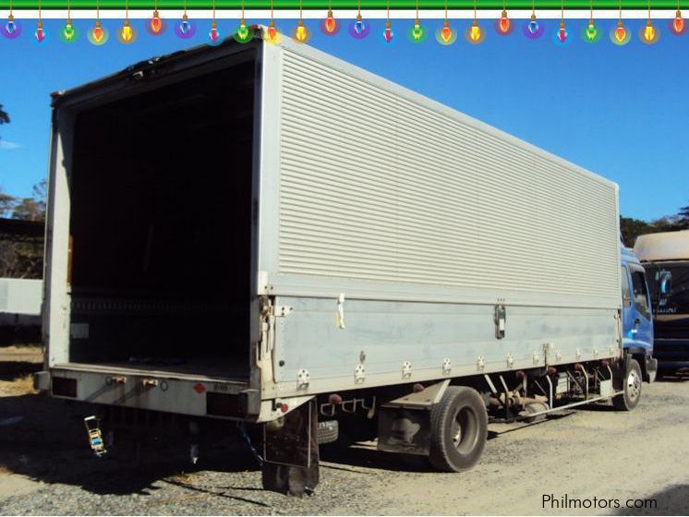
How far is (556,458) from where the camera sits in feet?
25.1

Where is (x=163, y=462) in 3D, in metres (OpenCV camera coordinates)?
(-1.96, 2.21, 7.43)

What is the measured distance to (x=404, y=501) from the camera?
587cm

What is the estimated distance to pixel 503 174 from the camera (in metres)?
8.14

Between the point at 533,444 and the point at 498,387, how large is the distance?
971 millimetres

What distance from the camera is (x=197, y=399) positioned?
5.30 metres

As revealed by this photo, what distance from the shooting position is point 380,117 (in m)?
6.28

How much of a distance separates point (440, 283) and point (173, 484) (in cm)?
318

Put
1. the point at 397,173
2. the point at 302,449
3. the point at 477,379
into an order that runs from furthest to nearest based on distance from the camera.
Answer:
the point at 477,379
the point at 397,173
the point at 302,449

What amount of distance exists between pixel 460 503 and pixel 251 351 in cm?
234

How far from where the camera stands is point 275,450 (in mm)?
5320

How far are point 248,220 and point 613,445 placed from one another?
5277 millimetres

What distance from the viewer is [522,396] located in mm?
8875

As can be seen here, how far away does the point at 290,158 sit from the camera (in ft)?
17.5

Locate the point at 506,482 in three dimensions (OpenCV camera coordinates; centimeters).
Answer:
(156, 215, 657)

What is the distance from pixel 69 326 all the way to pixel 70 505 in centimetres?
177

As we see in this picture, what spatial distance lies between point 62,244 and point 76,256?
1.01 feet

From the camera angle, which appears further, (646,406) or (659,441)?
(646,406)

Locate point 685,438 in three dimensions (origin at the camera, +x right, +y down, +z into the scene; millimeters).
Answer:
(4397, 2326, 8828)

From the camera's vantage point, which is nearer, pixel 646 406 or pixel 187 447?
pixel 187 447

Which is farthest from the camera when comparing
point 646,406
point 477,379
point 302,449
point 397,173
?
point 646,406

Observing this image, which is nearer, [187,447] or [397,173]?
[397,173]

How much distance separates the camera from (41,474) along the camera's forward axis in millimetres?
6750
